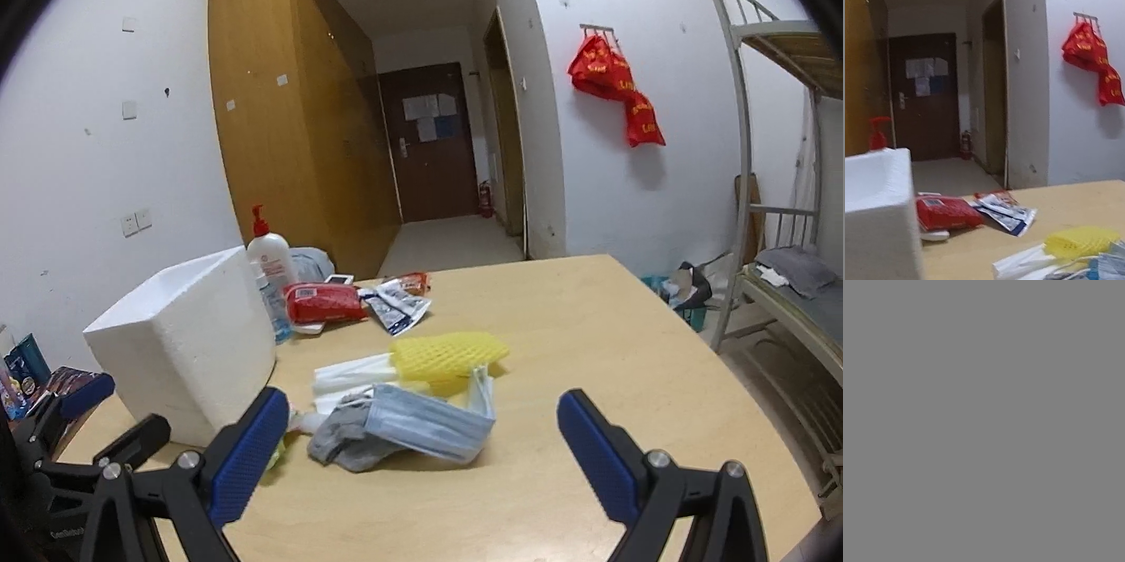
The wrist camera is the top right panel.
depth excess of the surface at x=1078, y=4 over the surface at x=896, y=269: 1.47m.
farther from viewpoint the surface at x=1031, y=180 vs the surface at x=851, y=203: The surface at x=1031, y=180.
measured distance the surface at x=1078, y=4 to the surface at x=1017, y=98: 0.95m.
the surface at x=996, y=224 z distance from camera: 0.44m.
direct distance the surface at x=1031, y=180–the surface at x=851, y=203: 1.95m.
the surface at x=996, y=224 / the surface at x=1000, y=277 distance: 0.17m.
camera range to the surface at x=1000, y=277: 0.27m.
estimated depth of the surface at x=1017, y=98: 2.21m.
